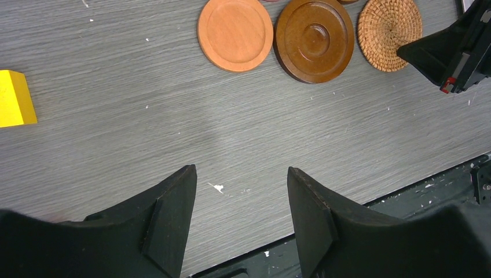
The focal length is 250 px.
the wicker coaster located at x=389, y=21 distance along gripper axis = 0.264 m.
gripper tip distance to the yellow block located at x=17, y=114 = 0.225 m.
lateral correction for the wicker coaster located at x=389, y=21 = Right.
